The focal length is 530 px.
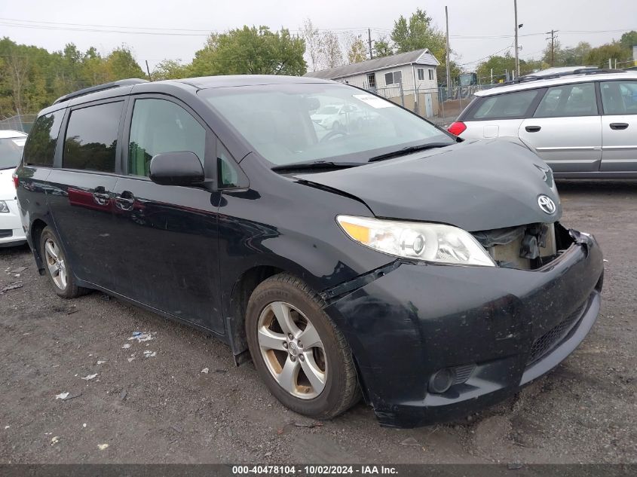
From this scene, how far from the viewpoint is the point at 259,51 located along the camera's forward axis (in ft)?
151

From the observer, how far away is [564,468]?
216cm

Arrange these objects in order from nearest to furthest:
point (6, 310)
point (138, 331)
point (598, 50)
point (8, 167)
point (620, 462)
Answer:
point (620, 462) → point (138, 331) → point (6, 310) → point (8, 167) → point (598, 50)

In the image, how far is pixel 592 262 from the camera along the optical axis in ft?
8.87

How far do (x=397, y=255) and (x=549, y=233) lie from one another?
1.02m

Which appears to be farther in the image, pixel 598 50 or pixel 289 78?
pixel 598 50

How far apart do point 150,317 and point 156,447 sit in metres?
1.88

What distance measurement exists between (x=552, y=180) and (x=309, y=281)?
1672 millimetres

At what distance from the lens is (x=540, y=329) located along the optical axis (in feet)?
7.39

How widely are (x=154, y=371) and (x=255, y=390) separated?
2.55ft

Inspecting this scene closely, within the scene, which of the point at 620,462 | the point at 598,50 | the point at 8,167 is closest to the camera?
the point at 620,462

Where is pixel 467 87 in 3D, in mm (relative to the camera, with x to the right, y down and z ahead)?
(9164, -9303, 32438)

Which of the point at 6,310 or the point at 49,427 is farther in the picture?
the point at 6,310

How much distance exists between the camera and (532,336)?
2225 millimetres

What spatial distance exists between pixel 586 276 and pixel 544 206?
40 cm

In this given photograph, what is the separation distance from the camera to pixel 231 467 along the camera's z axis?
2.40 metres

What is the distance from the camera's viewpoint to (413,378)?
7.10ft

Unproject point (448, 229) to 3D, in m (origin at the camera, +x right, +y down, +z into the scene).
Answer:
(0.56, -0.04, 2.26)

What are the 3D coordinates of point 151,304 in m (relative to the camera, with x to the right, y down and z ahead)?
(-1.12, 0.45, 3.55)

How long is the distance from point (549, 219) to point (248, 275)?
5.03 ft

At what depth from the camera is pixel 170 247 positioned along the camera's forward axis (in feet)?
10.3

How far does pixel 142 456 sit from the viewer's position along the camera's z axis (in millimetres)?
2535

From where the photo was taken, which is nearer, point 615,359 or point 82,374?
point 615,359
